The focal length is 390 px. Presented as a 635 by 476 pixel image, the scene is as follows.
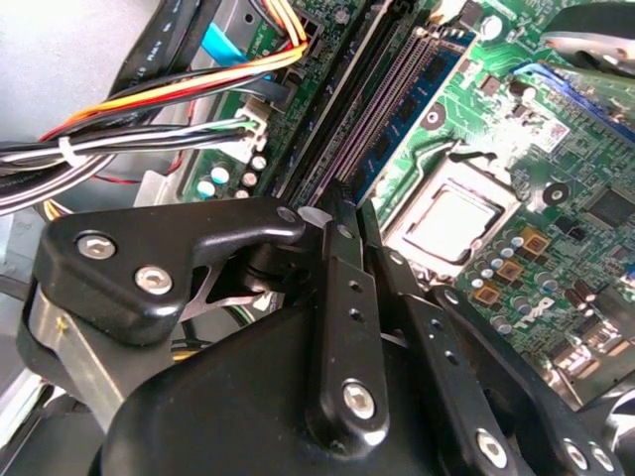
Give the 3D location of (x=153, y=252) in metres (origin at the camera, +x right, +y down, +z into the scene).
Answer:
(-0.034, 0.004, 0.081)

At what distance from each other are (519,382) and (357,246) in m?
0.059

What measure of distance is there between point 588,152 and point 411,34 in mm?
100

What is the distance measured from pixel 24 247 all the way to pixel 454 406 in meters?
0.180

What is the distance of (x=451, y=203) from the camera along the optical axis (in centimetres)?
18.3

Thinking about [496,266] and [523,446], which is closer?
[523,446]

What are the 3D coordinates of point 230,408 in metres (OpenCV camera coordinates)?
(-0.014, 0.028, 0.063)

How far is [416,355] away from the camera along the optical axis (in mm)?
89

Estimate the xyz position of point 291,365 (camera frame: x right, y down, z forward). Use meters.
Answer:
(-0.005, 0.025, 0.076)

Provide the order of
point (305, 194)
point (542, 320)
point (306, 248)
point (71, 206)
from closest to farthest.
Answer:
point (306, 248), point (305, 194), point (71, 206), point (542, 320)

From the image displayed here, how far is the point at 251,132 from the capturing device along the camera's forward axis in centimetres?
14.9

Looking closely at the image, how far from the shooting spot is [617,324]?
0.218 meters

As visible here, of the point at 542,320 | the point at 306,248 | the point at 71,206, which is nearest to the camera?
the point at 306,248

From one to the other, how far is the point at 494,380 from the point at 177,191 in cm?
16.0

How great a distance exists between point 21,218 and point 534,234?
237 mm

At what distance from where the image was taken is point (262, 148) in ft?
0.554

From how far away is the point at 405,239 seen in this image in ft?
0.636

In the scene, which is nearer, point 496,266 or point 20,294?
point 20,294

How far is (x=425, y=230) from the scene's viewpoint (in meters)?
0.191

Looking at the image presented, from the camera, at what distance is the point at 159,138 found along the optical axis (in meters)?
0.123

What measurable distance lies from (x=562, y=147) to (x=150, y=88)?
0.558 ft

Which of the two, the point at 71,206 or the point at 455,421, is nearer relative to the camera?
the point at 455,421

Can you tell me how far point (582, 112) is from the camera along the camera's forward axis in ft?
0.547
